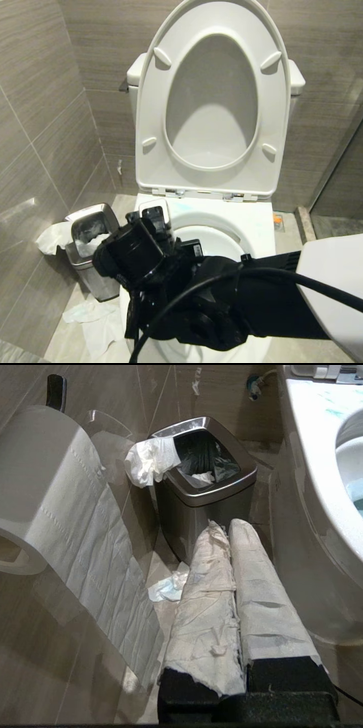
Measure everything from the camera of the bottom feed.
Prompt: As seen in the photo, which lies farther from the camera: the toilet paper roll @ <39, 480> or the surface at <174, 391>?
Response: the surface at <174, 391>

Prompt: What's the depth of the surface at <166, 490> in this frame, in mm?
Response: approximately 711mm

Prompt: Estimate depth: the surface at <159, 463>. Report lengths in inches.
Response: approximately 26.3in

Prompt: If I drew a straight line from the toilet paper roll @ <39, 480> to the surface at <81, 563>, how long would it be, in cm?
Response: approximately 7.5cm

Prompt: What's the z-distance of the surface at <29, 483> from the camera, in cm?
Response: approximately 21.9cm

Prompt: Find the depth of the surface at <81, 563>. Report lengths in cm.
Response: approximately 26.9cm

